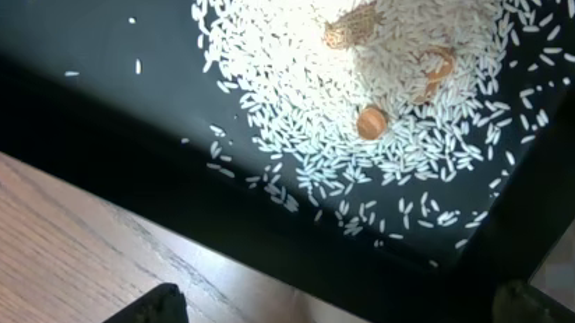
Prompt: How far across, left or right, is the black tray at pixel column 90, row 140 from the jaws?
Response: For the black tray at pixel column 90, row 140: 10.7 cm to the left.

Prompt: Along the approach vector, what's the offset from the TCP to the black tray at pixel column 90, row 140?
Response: Approx. 10.6 cm.

